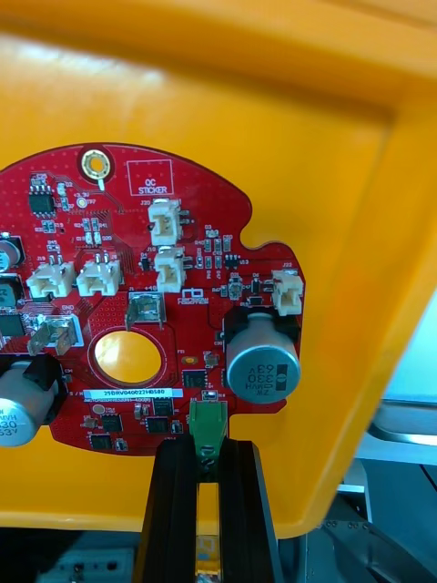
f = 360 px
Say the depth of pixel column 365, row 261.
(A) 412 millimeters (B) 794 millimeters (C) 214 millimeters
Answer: (C) 214 millimeters
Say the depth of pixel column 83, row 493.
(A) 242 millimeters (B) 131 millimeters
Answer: (A) 242 millimeters
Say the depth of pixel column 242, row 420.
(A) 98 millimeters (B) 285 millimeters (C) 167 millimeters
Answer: (B) 285 millimeters
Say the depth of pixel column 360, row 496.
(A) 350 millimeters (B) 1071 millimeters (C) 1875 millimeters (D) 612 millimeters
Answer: (D) 612 millimeters
